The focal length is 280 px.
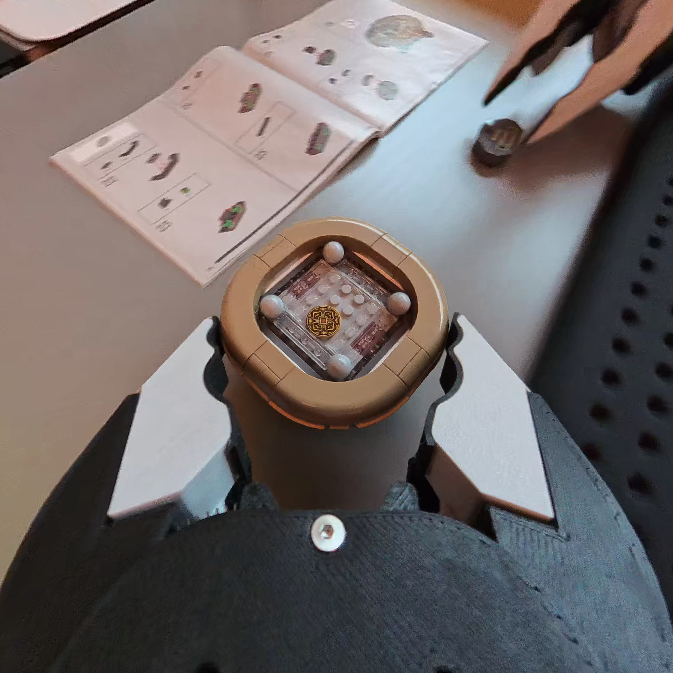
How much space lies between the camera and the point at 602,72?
0.193 m

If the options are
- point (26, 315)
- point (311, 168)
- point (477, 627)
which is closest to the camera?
point (477, 627)

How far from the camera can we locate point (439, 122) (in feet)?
0.823

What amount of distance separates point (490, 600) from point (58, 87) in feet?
1.418

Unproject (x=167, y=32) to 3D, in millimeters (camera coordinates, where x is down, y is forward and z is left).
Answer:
(-312, 289, 173)

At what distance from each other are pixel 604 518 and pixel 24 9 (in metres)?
0.575

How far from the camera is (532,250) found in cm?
20.2

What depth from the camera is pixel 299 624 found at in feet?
0.133

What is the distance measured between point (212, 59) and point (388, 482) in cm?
37.0

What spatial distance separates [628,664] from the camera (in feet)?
0.131

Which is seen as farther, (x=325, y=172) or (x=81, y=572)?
(x=325, y=172)

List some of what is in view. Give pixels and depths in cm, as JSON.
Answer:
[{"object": "tan round Lego pot", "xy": [333, 393], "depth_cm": 10.8}, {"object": "gold-patterned round tile", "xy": [323, 320], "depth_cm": 12.7}, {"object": "dark studded mat", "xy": [619, 327], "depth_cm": 15.8}, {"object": "open instruction booklet", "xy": [255, 127], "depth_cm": 23.4}, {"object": "grey table", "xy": [429, 204], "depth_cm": 21.6}]

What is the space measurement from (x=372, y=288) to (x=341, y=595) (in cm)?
11.1

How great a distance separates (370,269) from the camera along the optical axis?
0.136 meters

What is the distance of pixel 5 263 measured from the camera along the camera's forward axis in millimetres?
185

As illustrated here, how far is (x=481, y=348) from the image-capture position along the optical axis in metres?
0.102

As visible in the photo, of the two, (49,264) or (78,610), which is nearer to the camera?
(78,610)

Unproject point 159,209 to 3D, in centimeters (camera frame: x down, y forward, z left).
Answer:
(-9.2, 20.5, 12.9)
